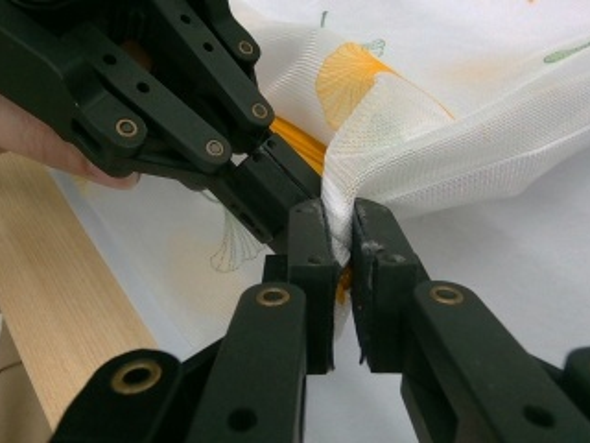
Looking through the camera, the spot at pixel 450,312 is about 63 mm away.
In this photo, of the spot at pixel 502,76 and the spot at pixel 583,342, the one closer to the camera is the spot at pixel 583,342.
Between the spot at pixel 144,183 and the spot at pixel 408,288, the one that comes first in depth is the spot at pixel 408,288.
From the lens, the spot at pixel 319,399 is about 149 mm away.
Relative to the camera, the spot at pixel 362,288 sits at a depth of 81 mm.
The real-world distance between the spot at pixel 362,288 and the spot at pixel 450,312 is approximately 21 mm.
